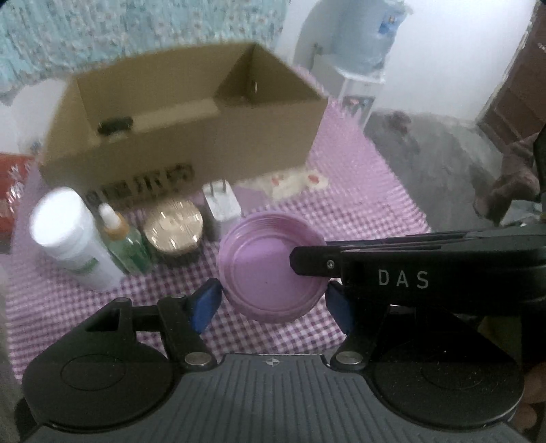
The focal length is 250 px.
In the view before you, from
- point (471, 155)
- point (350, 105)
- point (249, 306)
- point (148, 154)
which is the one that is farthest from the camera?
point (471, 155)

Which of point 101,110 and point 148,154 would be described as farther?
point 101,110

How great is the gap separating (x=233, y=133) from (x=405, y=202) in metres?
0.261

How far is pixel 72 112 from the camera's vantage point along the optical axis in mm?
237

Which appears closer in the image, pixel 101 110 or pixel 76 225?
pixel 76 225

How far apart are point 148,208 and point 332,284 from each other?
23.0 cm

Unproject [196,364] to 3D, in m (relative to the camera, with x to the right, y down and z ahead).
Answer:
(-0.021, 0.037, 0.059)

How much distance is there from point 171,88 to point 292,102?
23.9 centimetres

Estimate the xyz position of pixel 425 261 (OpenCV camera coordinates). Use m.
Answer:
(0.047, 0.011, 0.069)

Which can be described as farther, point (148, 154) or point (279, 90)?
point (279, 90)

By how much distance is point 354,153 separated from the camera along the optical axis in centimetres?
38.1

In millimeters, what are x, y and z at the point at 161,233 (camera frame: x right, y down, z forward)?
(-99, 8, 212)

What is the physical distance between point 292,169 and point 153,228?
19.8 cm

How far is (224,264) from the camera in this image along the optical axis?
144mm

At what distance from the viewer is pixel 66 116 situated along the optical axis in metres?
0.212

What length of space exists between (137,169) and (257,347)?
0.658ft

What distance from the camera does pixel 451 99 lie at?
1.532 m

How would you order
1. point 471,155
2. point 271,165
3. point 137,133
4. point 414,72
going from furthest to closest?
point 471,155 > point 414,72 > point 271,165 > point 137,133

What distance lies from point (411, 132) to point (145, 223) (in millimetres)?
1677

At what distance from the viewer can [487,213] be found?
1147 mm

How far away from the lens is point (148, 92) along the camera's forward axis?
33.4 centimetres

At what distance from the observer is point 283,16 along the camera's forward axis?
2.525 ft

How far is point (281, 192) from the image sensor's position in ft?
1.024
